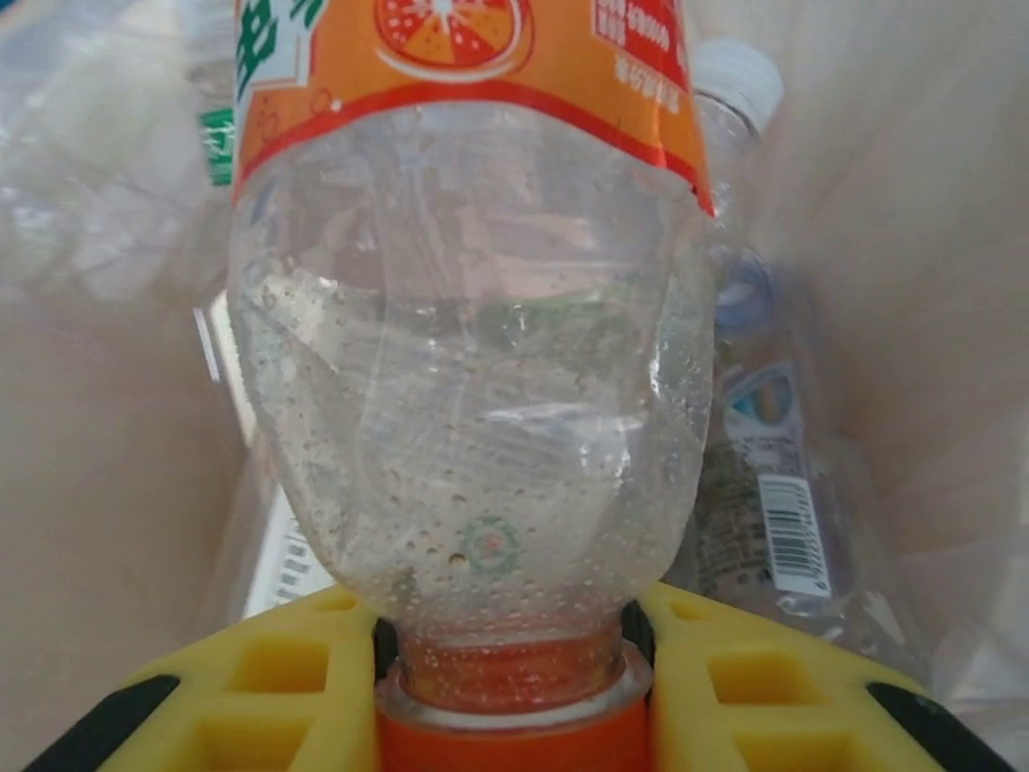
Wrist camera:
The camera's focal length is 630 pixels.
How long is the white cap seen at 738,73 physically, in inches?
1.2 inches.
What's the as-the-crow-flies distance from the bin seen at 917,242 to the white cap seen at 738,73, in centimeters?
7.5 centimeters.
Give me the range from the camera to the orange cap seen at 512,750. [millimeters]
53 millimeters.
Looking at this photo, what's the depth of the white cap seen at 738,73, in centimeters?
19.2 centimeters.
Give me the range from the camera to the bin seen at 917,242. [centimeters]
19.0 centimeters.
